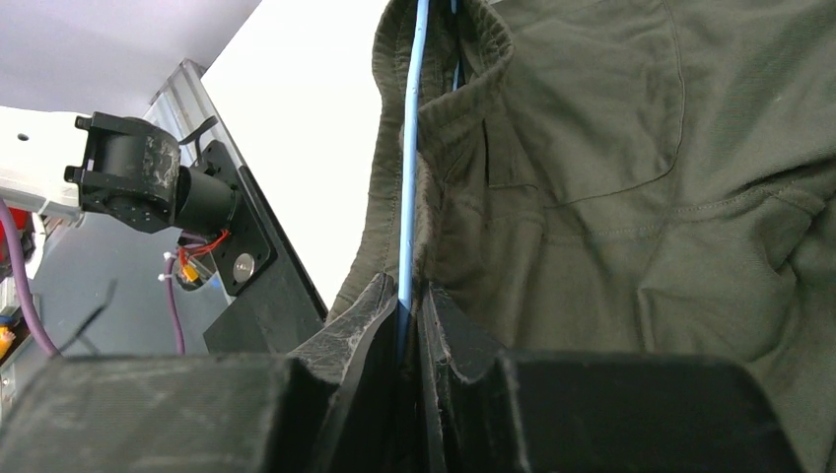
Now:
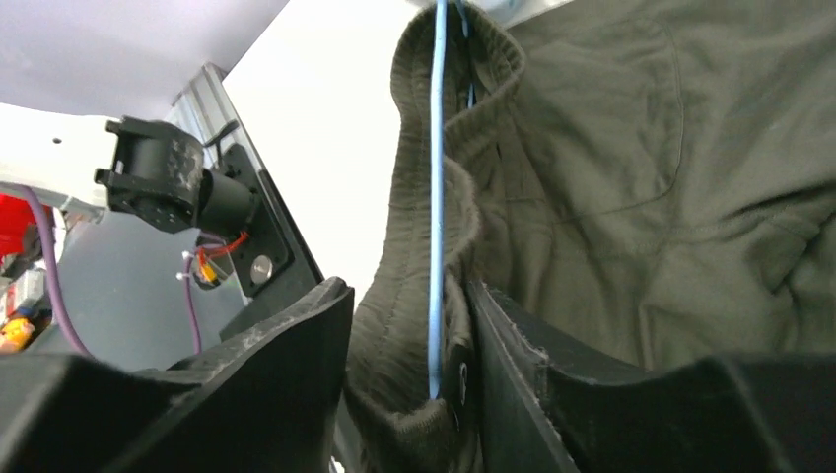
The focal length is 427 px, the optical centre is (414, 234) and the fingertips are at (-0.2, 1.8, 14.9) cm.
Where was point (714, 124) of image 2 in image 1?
[716, 98]
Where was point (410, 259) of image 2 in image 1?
[390, 252]
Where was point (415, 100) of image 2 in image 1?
[398, 81]
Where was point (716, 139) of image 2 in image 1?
[718, 114]
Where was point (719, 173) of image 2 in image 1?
[722, 149]
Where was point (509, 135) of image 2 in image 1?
[498, 117]
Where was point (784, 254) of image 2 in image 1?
[789, 231]
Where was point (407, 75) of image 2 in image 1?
[390, 54]
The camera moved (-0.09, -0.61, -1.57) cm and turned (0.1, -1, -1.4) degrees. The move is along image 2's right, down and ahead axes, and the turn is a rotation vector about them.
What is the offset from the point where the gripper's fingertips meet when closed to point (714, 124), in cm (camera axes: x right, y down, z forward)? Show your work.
Same point in image 1: (716, 98)
Lens distortion: small
Corrected for the turn = (716, 98) rotated by (-0.1, 1, 1.4) degrees = (730, 105)
Disparity in y = 105 - 124 = -19 px
Pixels from centre = 105 - 234 = -129 px
Depth = (focal length × move down - pixels from centre × move ahead) / disparity = (427 × (-0.61) - (-129) × (-1.57)) / (-19) = (-260.47 - 202.53) / (-19) = -463 / (-19) = 24.4 cm
Right of the camera ≈ 17.4 cm
Down from the camera ≈ -6.4 cm
Offset = (right, down, depth) - fingertips = (17.4, -6.4, 24.4) - (-0.2, 1.8, 14.9) = (17.6, -8.2, 9.5) cm
If I closed now, would that point be between the fingertips? no
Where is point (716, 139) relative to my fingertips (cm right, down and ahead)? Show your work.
Same point in image 1: (718, 114)
Lens distortion: small
Corrected for the turn = (718, 114) rotated by (-0.1, 1, 1.4) degrees = (732, 121)
Disparity in y = 121 - 139 = -18 px
Pixels from centre = 121 - 234 = -113 px
Depth = (focal length × move down - pixels from centre × move ahead) / disparity = (427 × (-0.61) - (-113) × (-1.57)) / (-18) = (-260.47 - 177.41) / (-18) = -437.88 / (-18) = 24.3 cm
Right of the camera ≈ 17.4 cm
Down from the camera ≈ -5.5 cm
Offset = (right, down, depth) - fingertips = (17.4, -5.5, 24.3) - (-0.2, 1.8, 14.9) = (17.6, -7.3, 9.4) cm
If I closed now, would that point be between the fingertips? no
